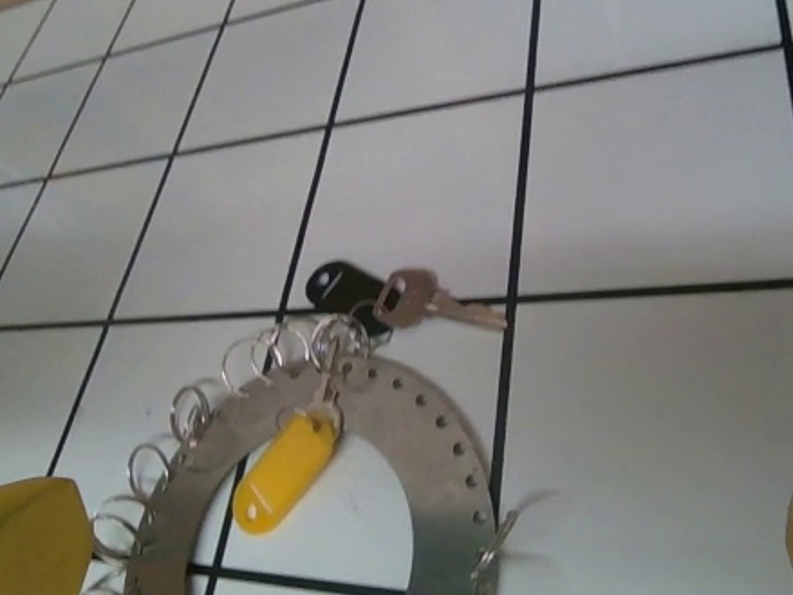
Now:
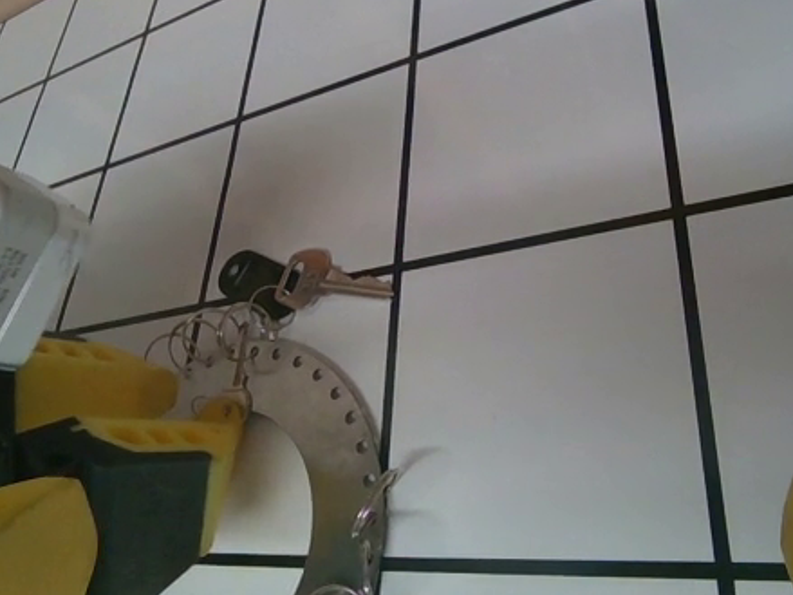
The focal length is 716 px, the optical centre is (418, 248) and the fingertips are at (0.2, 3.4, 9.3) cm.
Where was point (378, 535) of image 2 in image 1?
[493, 578]
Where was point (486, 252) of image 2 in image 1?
[613, 296]
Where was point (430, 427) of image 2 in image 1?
[550, 469]
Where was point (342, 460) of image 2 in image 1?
[448, 492]
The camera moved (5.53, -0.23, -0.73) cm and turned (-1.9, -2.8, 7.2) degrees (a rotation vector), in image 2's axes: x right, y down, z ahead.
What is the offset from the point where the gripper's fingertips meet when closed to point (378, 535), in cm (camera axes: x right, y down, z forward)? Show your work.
In image 1: (493, 578)
Lens distortion: small
With the camera's turn undone = (493, 578) rotated by (1.9, 2.8, -7.2) degrees = (566, 538)
Shift in x = 566 − 378 = 188 px
Pixels from centre = 566 − 418 = 148 px
Depth = (focal length × move right − pixels from centre × move ahead) ÷ shift = (716 × 5.53 − 148 × (-0.73)) ÷ 188 = (3959.48 − (-108.04)) ÷ 188 = 4067.52 ÷ 188 = 21.6 cm
Right of the camera = (x − centre x) × depth ÷ focal length = (378 − 418) × 21.6 ÷ 716 = -1.2 cm
Down from the camera = (y − centre y) × depth ÷ focal length = (535 − 248) × 21.6 ÷ 716 = 8.7 cm
From the fingertips = (right, down, depth) − fingertips = (-1.2, 8.7, 21.6) − (0.2, 3.4, 9.3) = (-1.4, 5.3, 12.3) cm
Would the fingertips close on that exact spot? no
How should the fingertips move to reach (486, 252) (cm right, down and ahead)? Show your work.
In image 1: (613, 296)
Lens distortion: small
With the camera's turn undone = (613, 296) rotated by (1.9, 2.8, -7.2) degrees = (654, 245)
Shift in x = 654 − 486 = 168 px
Pixels from centre = 654 − 418 = 236 px
Depth = (focal length × move right − pixels from centre × move ahead) ÷ shift = (716 × 5.53 − 236 × (-0.73)) ÷ 168 = (3959.48 − (-172.28)) ÷ 168 = 4131.76 ÷ 168 = 24.6 cm
Right of the camera = (x − centre x) × depth ÷ focal length = (486 − 418) × 24.6 ÷ 716 = 2.3 cm
Down from the camera = (y − centre y) × depth ÷ focal length = (252 − 248) × 24.6 ÷ 716 = 0.1 cm
From the fingertips = (right, down, depth) − fingertips = (2.3, 0.1, 24.6) − (0.2, 3.4, 9.3) = (2.1, -3.3, 15.3) cm
Would the fingertips close on that exact spot? no
